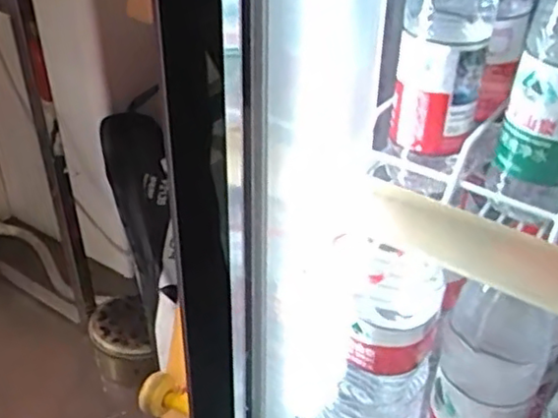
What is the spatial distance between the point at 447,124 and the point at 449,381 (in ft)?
0.795

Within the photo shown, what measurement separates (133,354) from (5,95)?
1.569 ft

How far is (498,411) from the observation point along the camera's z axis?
0.585 metres

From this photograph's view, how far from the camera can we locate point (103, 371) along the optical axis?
3.329 ft

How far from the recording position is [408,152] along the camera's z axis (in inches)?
20.24

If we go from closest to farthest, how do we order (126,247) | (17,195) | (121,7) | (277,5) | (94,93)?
(277,5) < (121,7) < (94,93) < (126,247) < (17,195)

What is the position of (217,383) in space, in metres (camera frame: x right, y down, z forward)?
(-0.049, 0.137, 0.522)

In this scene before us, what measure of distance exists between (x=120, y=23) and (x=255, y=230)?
54.2 centimetres

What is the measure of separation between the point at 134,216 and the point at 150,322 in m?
0.148

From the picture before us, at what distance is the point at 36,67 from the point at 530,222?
60.7cm

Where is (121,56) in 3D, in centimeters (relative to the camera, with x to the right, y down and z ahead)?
(-22.3, -21.6, 92.8)

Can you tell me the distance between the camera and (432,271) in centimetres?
58.5

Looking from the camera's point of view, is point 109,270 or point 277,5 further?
point 109,270

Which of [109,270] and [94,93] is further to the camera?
[109,270]

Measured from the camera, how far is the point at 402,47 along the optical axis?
0.499 m

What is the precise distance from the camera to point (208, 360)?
0.517m

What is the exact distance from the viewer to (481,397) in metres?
0.590

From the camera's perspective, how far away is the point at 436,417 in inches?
24.54

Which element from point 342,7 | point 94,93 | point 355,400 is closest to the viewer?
point 342,7

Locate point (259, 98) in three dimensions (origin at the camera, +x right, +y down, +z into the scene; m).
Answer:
(-0.012, -0.069, 0.416)

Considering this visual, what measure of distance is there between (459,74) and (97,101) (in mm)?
640

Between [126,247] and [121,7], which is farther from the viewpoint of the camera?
[126,247]

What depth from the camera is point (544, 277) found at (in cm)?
43.2
